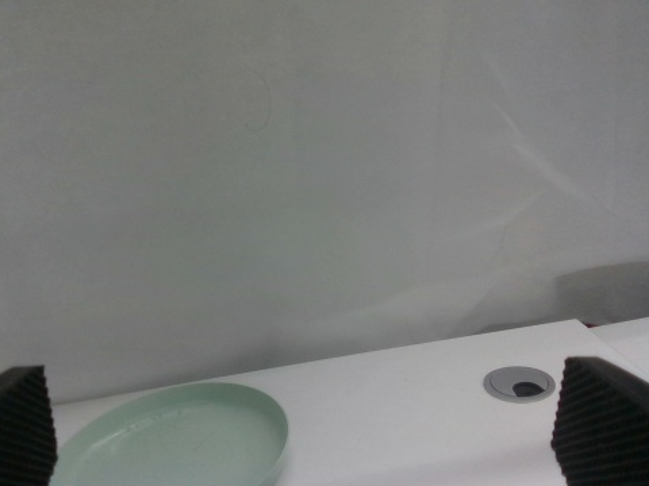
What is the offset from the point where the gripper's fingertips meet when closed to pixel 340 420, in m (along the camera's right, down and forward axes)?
(0.015, 0.113, 0.383)

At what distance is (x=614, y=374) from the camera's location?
0.358 feet

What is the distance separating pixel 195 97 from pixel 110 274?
18.8 centimetres

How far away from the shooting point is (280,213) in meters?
0.592

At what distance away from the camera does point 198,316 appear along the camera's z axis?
0.604m

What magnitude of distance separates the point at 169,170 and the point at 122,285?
123 mm

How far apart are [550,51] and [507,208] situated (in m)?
0.155

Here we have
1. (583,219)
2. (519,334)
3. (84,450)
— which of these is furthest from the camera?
(583,219)

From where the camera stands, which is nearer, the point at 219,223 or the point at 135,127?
the point at 135,127

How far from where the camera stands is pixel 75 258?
56.6 centimetres

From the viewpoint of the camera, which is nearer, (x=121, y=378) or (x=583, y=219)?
(x=121, y=378)

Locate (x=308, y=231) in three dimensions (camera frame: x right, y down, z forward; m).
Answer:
(-0.015, -0.011, 0.602)

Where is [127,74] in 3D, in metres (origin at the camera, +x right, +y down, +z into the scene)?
(-0.174, -0.149, 0.532)

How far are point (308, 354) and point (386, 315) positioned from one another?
90 mm

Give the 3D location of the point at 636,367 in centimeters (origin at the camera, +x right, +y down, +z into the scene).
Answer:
(26.3, 10.6, 54.2)

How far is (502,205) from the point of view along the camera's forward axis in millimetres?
641

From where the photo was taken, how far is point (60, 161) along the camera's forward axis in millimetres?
540

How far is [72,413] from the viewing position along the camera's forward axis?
56.8 cm

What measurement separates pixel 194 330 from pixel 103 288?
0.322 feet

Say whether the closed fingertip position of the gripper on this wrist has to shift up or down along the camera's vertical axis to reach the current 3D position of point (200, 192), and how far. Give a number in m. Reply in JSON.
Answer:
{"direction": "up", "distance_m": 0.081}

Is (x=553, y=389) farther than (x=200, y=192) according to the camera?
No

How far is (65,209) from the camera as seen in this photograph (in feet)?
1.812

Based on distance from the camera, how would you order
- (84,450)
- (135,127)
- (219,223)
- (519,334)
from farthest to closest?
(519,334), (219,223), (135,127), (84,450)

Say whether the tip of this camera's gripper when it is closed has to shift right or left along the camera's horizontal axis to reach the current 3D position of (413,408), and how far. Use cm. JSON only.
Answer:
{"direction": "right", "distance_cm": 7.5}

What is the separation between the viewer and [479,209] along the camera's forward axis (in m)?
0.636

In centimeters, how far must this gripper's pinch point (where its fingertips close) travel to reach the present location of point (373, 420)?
39.7

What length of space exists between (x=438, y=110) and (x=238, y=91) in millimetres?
193
